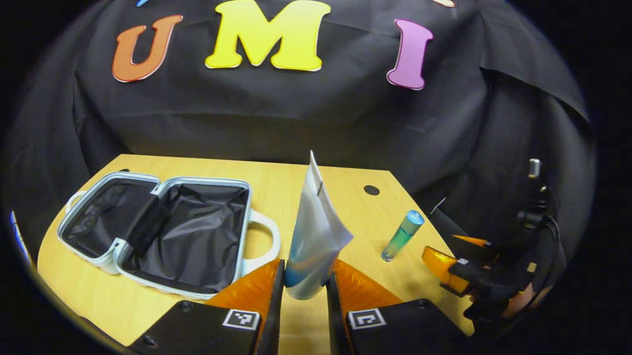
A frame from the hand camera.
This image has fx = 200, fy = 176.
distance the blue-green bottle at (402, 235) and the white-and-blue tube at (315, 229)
It's about 292 millimetres.
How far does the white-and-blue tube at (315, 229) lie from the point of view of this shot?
About 90 millimetres.
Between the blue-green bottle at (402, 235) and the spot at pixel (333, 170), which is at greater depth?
Farther: the spot at pixel (333, 170)
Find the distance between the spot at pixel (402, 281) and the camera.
It's roughly 319 millimetres from the lens.
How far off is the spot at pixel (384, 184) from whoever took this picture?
Approximately 636 millimetres.
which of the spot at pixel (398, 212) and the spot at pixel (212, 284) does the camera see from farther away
The spot at pixel (398, 212).
